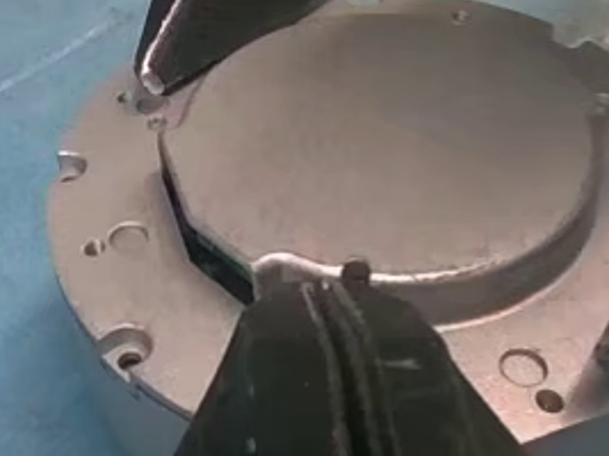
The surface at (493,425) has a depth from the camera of 71 mm.
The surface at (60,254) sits 119 mm from the camera.
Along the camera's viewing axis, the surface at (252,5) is 139 mm out.
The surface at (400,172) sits 118 mm from the camera.
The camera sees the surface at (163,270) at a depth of 116 mm.
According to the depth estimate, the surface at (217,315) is 111 mm from the camera.
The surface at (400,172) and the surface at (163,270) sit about 33 mm from each other.
